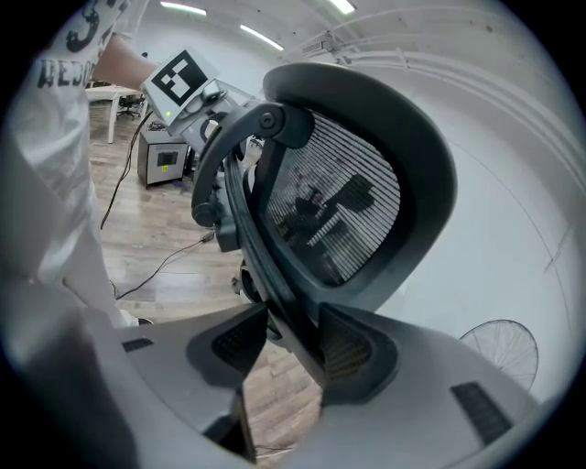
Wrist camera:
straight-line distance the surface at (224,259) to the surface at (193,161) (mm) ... 1325
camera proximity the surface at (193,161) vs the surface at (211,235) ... surface at (211,235)
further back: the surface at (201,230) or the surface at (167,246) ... surface at (201,230)
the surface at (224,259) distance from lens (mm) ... 1019
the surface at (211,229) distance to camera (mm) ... 1122
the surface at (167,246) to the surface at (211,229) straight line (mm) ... 400
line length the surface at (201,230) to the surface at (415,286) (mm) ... 2026
